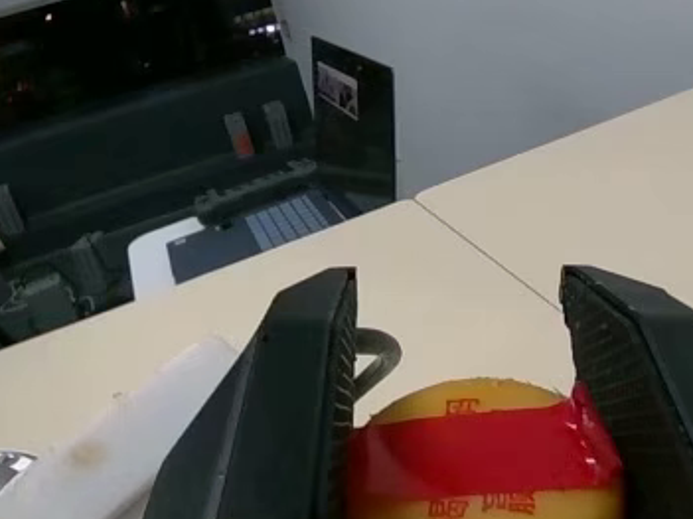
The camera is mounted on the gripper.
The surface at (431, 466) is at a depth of 79 mm.
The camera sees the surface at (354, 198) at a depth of 928 mm.
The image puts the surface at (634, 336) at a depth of 72 mm.
